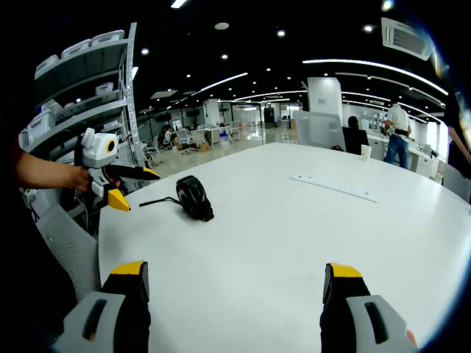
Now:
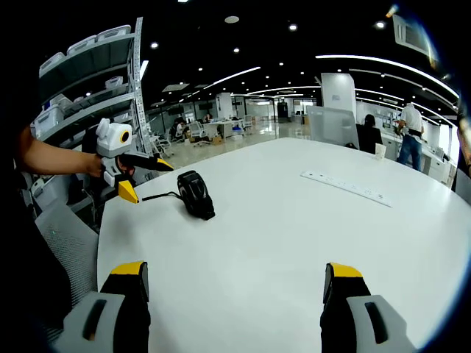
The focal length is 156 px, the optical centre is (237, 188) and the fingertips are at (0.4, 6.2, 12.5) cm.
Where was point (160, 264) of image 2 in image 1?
[159, 267]
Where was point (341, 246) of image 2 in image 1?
[335, 245]
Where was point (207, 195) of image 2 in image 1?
[206, 198]
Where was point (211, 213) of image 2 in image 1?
[210, 215]
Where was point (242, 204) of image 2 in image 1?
[238, 206]
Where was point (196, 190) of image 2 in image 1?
[196, 194]
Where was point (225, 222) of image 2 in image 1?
[223, 225]
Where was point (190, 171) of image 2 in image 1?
[188, 176]
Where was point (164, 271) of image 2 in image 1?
[163, 274]
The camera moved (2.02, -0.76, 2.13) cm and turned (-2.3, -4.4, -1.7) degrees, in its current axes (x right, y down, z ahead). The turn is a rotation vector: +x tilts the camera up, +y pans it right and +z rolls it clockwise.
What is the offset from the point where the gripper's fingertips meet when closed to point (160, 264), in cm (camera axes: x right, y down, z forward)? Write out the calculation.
Same point in image 1: (159, 267)
Lens distortion: too large to triangulate
Depth by eye ≈ 20.5 cm
Right of the camera ≈ -12.2 cm
Down from the camera ≈ 12.1 cm
Offset = (right, down, depth) − fingertips = (-12.2, 12.1, 20.5) − (0.4, 6.2, 12.5) = (-12.6, 5.9, 8.0) cm
Between the fingers? no
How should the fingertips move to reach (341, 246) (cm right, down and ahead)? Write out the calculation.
Same point in image 1: (335, 245)
Lens distortion: too large to triangulate
Depth by eye ≈ 18.9 cm
Right of the camera ≈ 16.1 cm
Down from the camera ≈ 9.1 cm
Offset = (right, down, depth) − fingertips = (16.1, 9.1, 18.9) − (0.4, 6.2, 12.5) = (15.7, 2.9, 6.4) cm
Between the fingers? no
